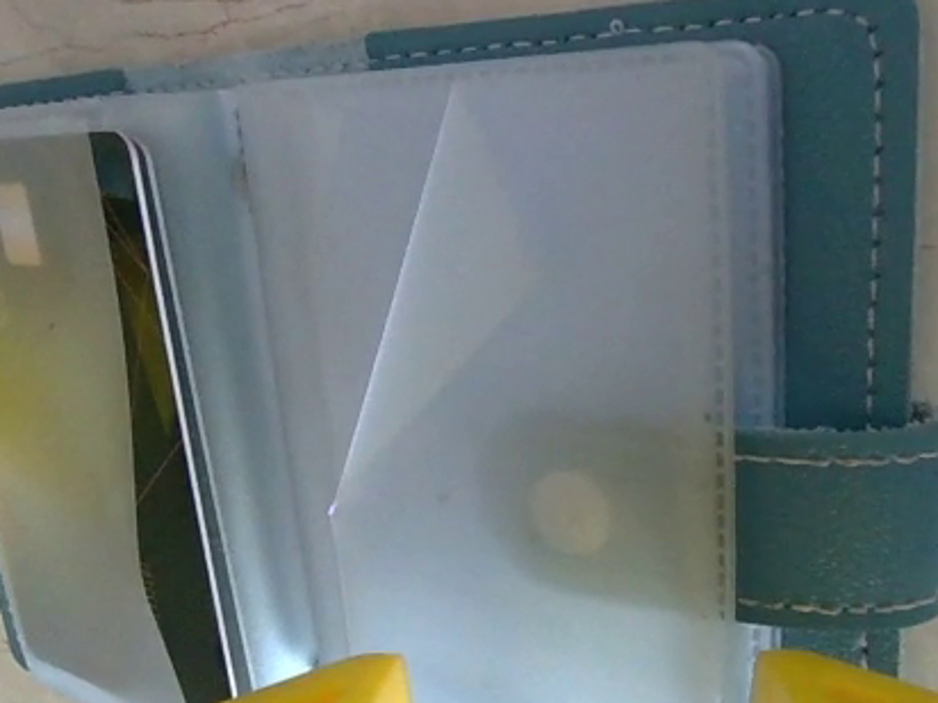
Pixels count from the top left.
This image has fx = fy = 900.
> Vertically in the frame, which direction is the grey card at 39,406 from the cover at 836,153: down or up?
down
> Which way along the image's horizontal axis does the cover at 836,153 need to go to meet the grey card at 39,406? Reply with left or right.
left
> Is the cover at 836,153 supposed to come closer to the camera or go farther from the camera to get to the grey card at 39,406?
farther
